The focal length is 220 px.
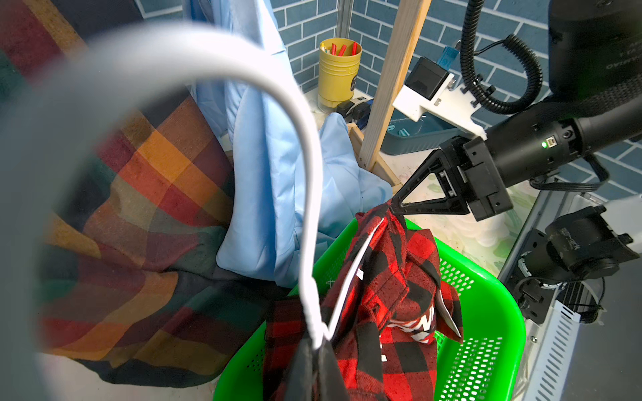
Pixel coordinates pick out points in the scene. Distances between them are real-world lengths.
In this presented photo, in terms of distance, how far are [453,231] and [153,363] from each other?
0.56 metres

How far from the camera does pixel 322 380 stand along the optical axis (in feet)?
0.22

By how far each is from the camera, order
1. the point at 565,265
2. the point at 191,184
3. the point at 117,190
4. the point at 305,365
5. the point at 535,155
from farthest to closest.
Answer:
1. the point at 565,265
2. the point at 191,184
3. the point at 117,190
4. the point at 535,155
5. the point at 305,365

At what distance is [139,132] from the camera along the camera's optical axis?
0.24m

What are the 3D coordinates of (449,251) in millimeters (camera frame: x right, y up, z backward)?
(208, -54, -343)

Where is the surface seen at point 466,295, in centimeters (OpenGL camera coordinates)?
(23.1, -11.7, -34.1)

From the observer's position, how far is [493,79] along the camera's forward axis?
1.885 feet

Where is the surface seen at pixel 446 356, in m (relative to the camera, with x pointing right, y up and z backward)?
(0.203, -0.204, -0.343)

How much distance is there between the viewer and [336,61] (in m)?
0.58

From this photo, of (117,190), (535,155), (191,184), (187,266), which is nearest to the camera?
(535,155)

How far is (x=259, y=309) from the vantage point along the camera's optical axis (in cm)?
31.8

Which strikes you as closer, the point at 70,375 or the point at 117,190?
the point at 117,190

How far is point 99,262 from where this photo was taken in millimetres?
168

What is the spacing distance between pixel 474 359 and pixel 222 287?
1.195 ft

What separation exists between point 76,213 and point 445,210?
1.101ft

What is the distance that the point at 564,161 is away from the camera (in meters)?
0.18

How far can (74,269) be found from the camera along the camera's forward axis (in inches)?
5.80

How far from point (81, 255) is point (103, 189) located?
0.206 feet

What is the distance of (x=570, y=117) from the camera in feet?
0.57

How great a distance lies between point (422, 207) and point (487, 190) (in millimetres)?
70

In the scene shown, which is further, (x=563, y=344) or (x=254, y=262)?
(x=563, y=344)

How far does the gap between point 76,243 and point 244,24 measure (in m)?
0.19

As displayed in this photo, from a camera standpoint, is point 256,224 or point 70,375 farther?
point 70,375
